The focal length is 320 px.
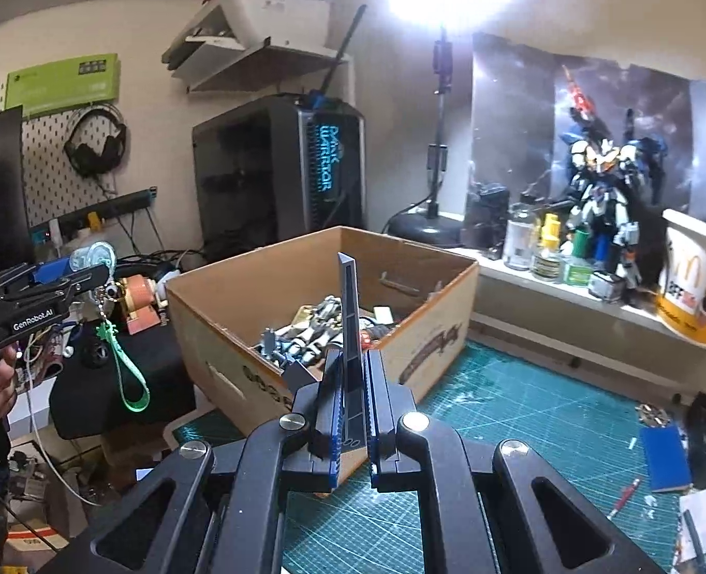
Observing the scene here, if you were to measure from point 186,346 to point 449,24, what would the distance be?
0.667 metres

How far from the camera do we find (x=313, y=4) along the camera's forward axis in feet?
1.629

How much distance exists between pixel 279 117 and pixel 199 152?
381mm

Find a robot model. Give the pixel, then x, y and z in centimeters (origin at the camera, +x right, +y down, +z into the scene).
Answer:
(597, 194), at (34.2, -12.6, 33.6)

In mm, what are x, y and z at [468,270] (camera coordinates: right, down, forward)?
(150, -20, 395)

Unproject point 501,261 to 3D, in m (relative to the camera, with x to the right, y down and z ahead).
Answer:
(0.231, -0.039, 0.460)

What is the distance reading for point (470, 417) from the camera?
360mm

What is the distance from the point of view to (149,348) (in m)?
0.474

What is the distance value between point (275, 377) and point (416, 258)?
1.123 feet

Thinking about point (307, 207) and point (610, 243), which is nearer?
point (610, 243)

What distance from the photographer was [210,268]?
39.2 cm

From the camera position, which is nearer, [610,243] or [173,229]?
[610,243]

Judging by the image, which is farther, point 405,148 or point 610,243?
point 405,148

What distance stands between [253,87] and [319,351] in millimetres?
830

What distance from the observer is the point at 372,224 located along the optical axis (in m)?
0.794

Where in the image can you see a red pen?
[622,500]

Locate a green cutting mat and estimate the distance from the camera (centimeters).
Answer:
(534,427), 33.0 centimeters

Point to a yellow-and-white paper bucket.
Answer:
(701, 282)

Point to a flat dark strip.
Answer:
(350, 338)

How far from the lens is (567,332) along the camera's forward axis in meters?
0.472

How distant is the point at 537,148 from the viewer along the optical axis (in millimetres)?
445

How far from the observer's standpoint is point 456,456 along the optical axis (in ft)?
0.211
